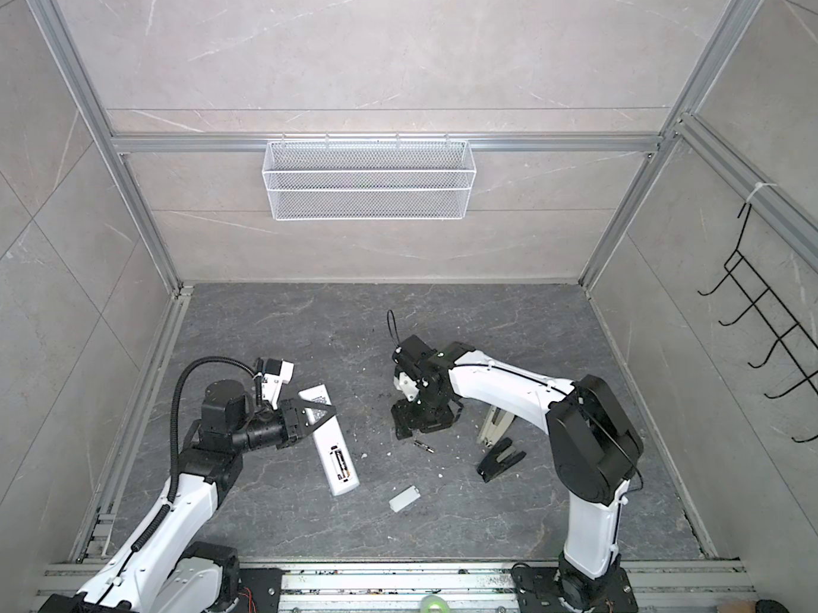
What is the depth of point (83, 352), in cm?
87.0
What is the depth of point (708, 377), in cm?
85.1
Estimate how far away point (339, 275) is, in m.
1.249
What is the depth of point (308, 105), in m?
0.888
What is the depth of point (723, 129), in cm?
81.6
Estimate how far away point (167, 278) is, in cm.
121.8
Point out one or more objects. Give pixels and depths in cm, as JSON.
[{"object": "white battery cover", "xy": [402, 499], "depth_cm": 84.9}, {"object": "white wire mesh basket", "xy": [327, 169], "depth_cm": 93.5}, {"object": "green tape roll", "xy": [435, 600], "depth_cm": 74.5}]
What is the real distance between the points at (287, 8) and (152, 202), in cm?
56.0
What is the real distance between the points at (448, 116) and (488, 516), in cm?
81.0
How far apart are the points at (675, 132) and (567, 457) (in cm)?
78.7
